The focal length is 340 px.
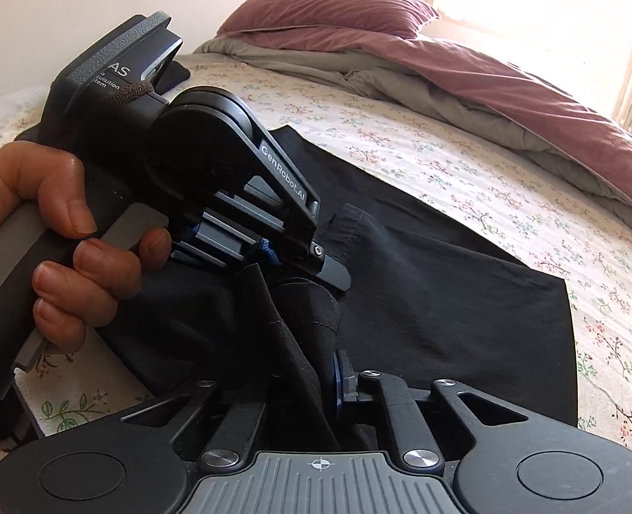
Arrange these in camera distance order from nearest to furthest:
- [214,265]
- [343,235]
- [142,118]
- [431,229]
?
[142,118]
[214,265]
[343,235]
[431,229]

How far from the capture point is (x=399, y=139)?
1.696 feet

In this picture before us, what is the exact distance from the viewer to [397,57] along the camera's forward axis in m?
0.70

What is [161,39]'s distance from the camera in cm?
12.7

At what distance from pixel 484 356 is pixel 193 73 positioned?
871mm

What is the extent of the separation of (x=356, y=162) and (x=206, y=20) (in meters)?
1.76

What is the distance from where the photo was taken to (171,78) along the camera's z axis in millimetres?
608

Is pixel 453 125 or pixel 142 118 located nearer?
pixel 142 118

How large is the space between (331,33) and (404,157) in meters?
0.60

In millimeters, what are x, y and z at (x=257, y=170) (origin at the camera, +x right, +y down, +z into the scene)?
(-22, -33, 127)

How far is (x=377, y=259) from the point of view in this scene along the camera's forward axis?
9.74 inches

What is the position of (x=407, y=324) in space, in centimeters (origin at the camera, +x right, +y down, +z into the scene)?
(5.2, 3.8, 18.6)

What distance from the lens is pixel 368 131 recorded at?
532 mm

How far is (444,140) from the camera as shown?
58.1 centimetres

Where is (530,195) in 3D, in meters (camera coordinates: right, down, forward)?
(0.352, -0.106, 0.477)

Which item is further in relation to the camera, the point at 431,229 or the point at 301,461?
the point at 431,229

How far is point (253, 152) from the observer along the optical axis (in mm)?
119

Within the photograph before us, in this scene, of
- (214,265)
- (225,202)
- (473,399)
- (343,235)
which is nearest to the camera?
(473,399)

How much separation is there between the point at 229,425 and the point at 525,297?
9.95 inches

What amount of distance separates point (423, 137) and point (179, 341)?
0.54 meters

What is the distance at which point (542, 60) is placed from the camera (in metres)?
1.74

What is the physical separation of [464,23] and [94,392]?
285.5 cm

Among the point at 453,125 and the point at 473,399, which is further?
the point at 453,125
